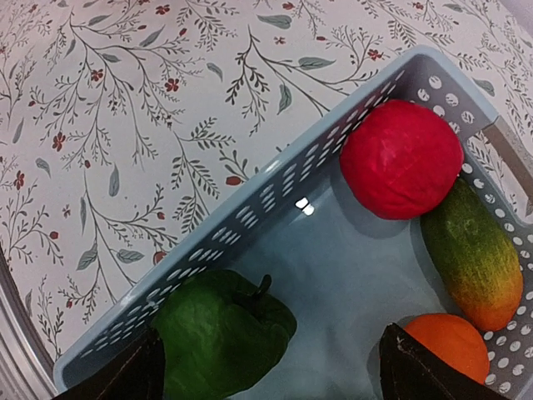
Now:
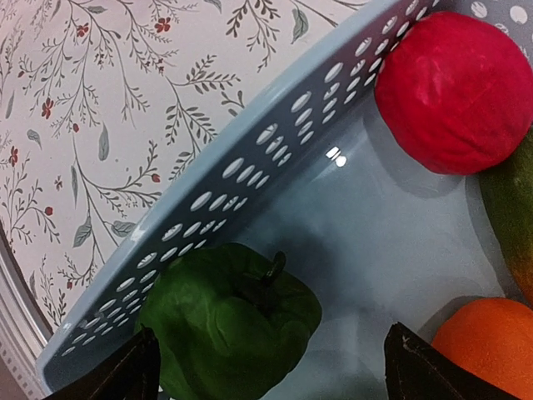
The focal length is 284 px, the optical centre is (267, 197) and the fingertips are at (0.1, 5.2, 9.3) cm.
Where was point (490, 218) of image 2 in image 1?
[429, 252]
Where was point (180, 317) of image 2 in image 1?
[194, 319]
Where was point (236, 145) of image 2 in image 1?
[248, 198]
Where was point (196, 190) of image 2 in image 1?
[218, 226]
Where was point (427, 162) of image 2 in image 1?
[376, 211]
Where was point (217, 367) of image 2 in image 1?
[223, 354]
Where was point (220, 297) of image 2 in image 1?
[225, 304]
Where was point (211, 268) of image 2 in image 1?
[217, 284]
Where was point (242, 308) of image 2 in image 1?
[241, 312]
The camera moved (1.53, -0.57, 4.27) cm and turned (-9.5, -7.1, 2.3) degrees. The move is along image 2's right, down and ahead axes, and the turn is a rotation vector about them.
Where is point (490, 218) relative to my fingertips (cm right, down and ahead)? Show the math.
In image 1: (429, 252)
Lens distortion: too large to triangulate
Depth ≈ 12.1 cm
Right of the camera ≈ 12.1 cm
Down from the camera ≈ 1.1 cm
From the fingertips = (right, down, depth) − fingertips = (12.1, 1.1, 12.1) − (0.1, 5.2, 9.3) = (12.0, -4.1, 2.8) cm
Between the fingers? no
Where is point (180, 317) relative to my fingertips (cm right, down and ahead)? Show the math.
In image 1: (194, 319)
Lens distortion: noticeable, but triangulation still works here
With the camera's turn undone = (194, 319) rotated by (9.5, 7.1, -2.3) degrees = (237, 266)
Parallax in x = 237 − 180 = 57 px
Pixels from centre = 237 − 267 = -30 px
Depth = (focal length × move right − pixels from centre × move ahead) / parallax = (284 × 1.53 − (-30) × 4.27) / 57 = (434.52 − (-128.1)) / 57 = 562.62 / 57 = 9.9 cm
Right of the camera ≈ -3.3 cm
Down from the camera ≈ 4.6 cm
From the fingertips = (right, down, depth) − fingertips = (-3.3, 4.6, 9.9) − (0.1, 5.2, 9.3) = (-3.4, -0.6, 0.6) cm
Between the fingers? maybe
